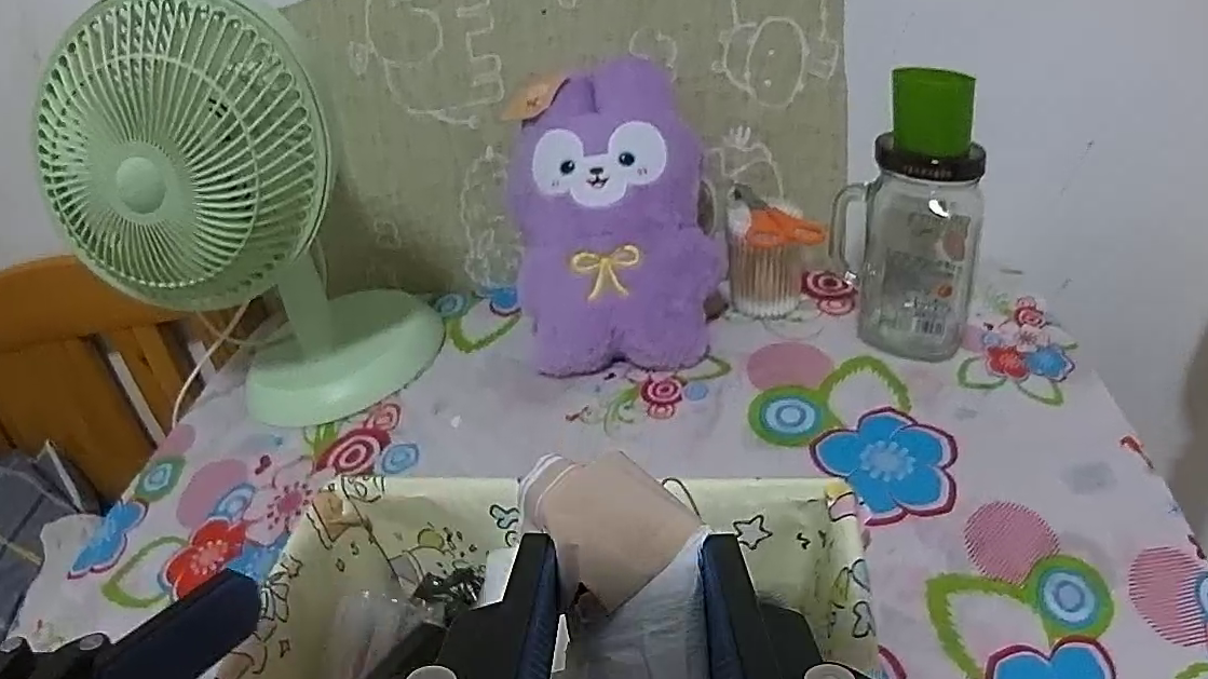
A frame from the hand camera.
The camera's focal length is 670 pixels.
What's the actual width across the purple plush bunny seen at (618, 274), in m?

0.120 m

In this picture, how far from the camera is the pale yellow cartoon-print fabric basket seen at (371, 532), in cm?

The depth is 24.5 cm.

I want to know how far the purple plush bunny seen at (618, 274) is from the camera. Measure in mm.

Looks like 413 mm.

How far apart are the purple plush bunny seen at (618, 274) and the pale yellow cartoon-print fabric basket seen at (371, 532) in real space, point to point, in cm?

That's roughly 23.2 cm.

